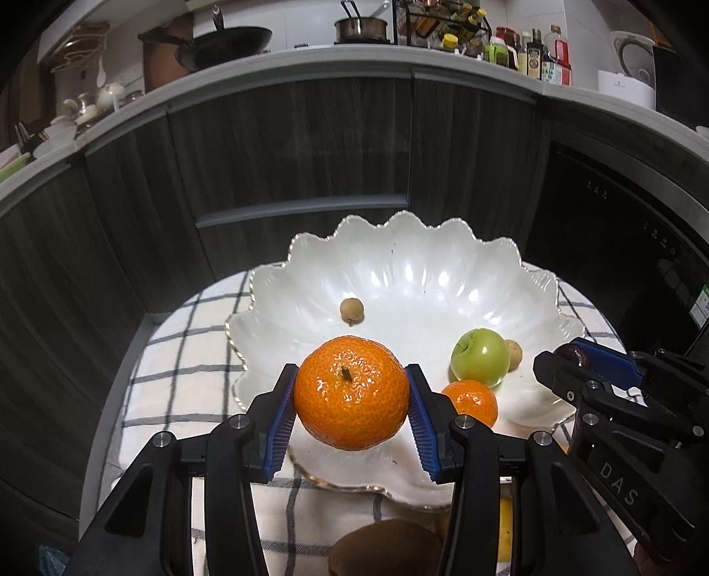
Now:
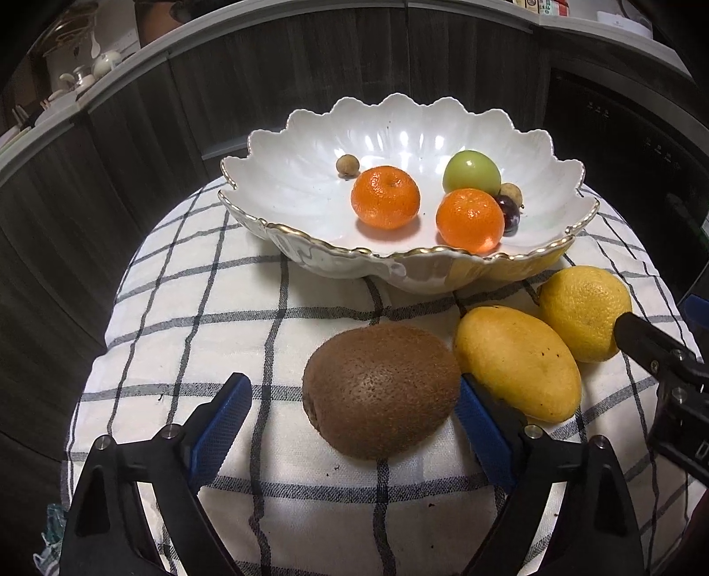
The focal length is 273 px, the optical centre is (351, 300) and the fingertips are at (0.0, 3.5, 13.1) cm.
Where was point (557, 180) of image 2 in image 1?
[557, 336]
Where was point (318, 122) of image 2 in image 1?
[323, 248]
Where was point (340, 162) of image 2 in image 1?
[344, 308]
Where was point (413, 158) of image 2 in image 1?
[416, 297]
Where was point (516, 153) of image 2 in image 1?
[519, 299]
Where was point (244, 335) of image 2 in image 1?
[266, 500]
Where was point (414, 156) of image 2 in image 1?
[417, 294]
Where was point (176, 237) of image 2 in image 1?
[177, 363]
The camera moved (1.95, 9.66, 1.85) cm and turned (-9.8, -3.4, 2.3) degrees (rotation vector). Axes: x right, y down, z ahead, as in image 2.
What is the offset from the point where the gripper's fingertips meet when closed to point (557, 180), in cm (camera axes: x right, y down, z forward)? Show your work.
In image 1: (557, 336)
Lens distortion: too large to triangulate
Estimated depth ≈ 15.9 cm
Right of the camera ≈ 16.8 cm
Down from the camera ≈ -9.8 cm
Offset = (right, down, depth) − fingertips = (16.8, -9.8, 15.9) − (0.0, 3.5, 13.1) = (16.8, -13.3, 2.8) cm
Is that point where the fingertips would close? no
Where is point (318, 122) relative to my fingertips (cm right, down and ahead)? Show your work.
In image 1: (323, 248)
Lens distortion: too large to triangulate
Estimated depth ≈ 25.1 cm
Right of the camera ≈ -3.6 cm
Down from the camera ≈ -19.6 cm
Offset = (right, down, depth) − fingertips = (-3.6, -19.6, 25.1) − (0.0, 3.5, 13.1) = (-3.6, -23.1, 12.0) cm
Is that point where the fingertips would close? no
